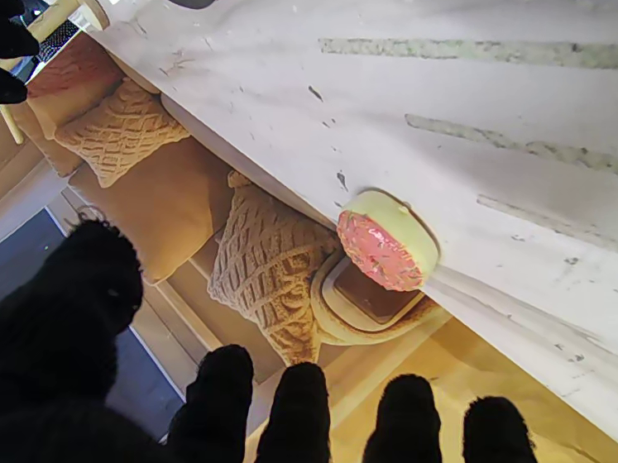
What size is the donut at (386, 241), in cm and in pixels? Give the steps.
Physical size ≈ 7.6 cm
Opposite edges: (348, 203), (425, 280)
Size in pixels = sqrt((425 - 348)^2 + (280 - 203)^2) = 109 px
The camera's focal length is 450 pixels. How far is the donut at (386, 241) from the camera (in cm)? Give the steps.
Distance = focal length * physical size / size in pixels = 450 * 7.6 / 109 = 31.4 cm
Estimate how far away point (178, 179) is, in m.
0.721
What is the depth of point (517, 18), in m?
0.140
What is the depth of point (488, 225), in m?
0.246
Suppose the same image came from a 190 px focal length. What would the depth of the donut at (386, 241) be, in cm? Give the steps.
Distance = focal length * physical size / size in pixels = 190 * 7.6 / 109 = 13.2 cm
